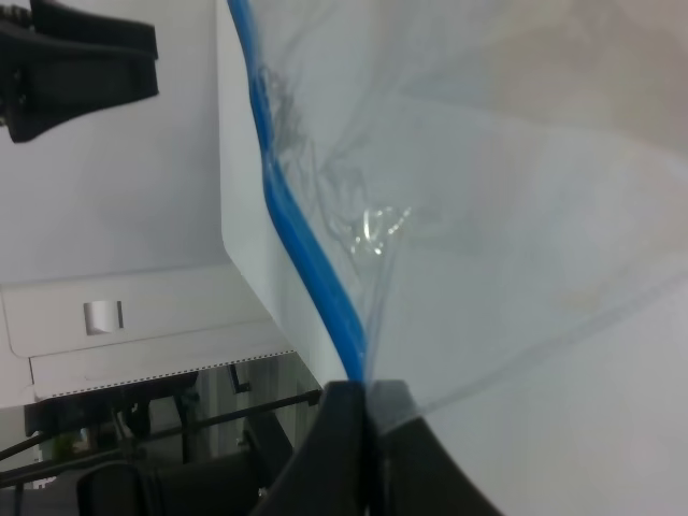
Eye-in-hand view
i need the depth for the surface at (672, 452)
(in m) Somewhere near 0.246 m.
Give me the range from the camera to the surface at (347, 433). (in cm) Its depth is about 9.5 cm.
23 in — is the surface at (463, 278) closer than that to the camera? Yes
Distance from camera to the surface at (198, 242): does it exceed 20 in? Yes
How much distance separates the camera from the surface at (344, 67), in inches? The camera is 17.0 in from the surface at (344, 67).
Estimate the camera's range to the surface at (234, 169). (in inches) That's 26.0 in.
